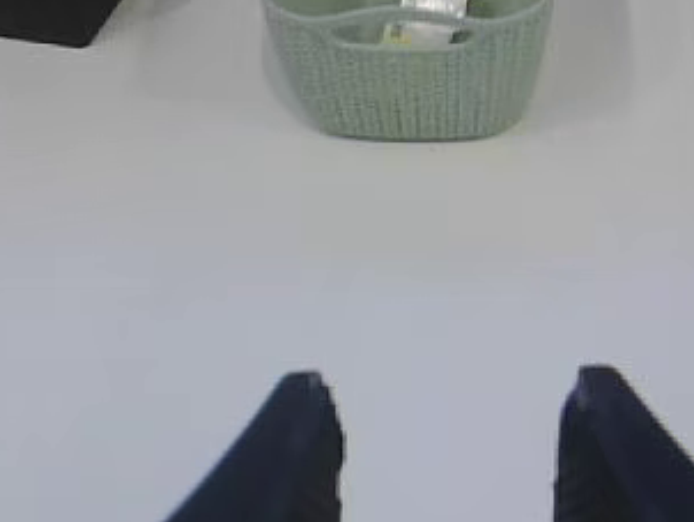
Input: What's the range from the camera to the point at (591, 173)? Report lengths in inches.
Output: Around 23.0 in
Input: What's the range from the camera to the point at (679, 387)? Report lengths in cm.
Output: Around 49.5 cm
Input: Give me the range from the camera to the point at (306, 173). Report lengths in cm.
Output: Around 60.1 cm
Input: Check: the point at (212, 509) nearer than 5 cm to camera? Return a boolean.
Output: False
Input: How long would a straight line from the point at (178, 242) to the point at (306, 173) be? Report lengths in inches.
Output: Around 3.0 in
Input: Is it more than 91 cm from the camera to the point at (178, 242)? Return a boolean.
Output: False
